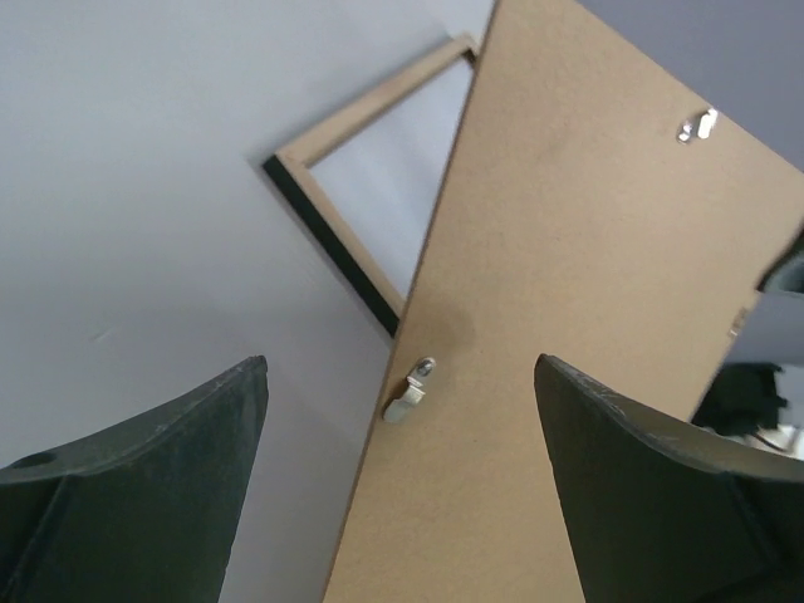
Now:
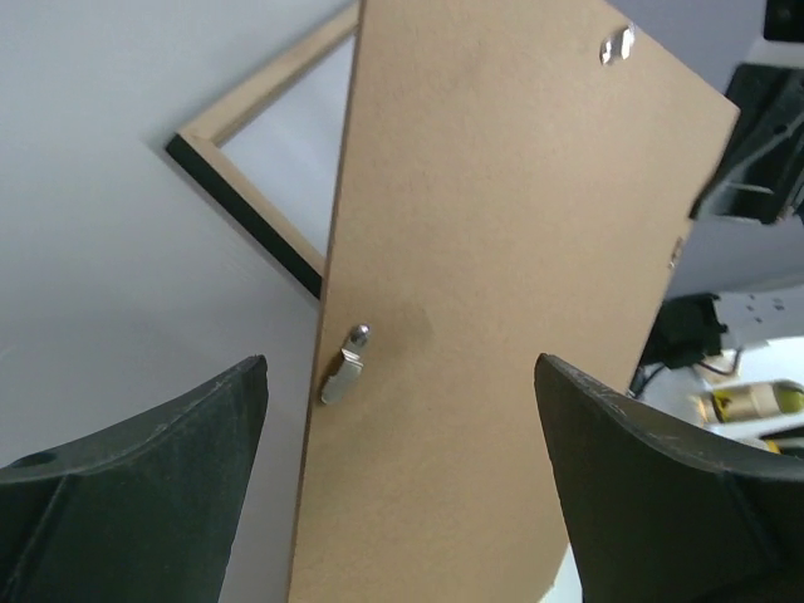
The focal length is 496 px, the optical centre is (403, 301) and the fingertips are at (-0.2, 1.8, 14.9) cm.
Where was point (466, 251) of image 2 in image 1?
[529, 303]
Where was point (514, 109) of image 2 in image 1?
[588, 179]
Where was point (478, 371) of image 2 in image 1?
[525, 415]
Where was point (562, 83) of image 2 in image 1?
[637, 157]
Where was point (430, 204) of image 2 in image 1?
[502, 259]
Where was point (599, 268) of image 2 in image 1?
[654, 328]
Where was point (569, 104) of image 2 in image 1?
[642, 176]
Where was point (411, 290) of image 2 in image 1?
[474, 333]
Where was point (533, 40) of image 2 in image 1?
[613, 119]
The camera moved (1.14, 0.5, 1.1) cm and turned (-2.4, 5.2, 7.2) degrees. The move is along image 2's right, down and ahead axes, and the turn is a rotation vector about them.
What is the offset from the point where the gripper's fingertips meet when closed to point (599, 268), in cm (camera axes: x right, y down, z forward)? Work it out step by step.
In image 1: (654, 328)
Lens distortion: small
Without the rotation = (654, 328) rotated by (2.4, -5.2, -7.2) degrees = (600, 279)
Shift in y = 279 - 268 = 11 px
Pixels from centre = 279 - 301 = -22 px
Depth = (focal length * move down - pixels from centre * move ahead) / shift = (496 * 0.5 - (-22) * 1.1) / 11 = (248 - (-24.2)) / 11 = 272.2 / 11 = 24.7 cm
Right of the camera = (x - centre x) * depth / focal length = (599 - 403) * 24.7 / 496 = 9.8 cm
Down from the camera = (y - centre y) * depth / focal length = (268 - 301) * 24.7 / 496 = -1.6 cm
From the fingertips = (right, down, depth) - fingertips = (9.8, -1.6, 24.7) - (-0.2, 1.8, 14.9) = (10.0, -3.4, 9.8) cm
Between the fingers? no
